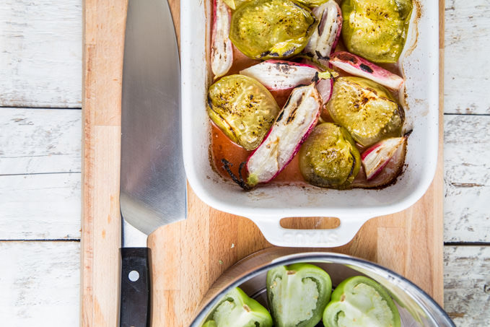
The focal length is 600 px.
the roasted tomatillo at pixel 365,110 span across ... 4 centimetres.
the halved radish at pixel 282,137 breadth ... 3 centimetres.
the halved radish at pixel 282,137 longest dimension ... 9 centimetres.
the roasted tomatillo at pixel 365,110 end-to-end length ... 6 centimetres.
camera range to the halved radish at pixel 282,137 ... 44 centimetres.
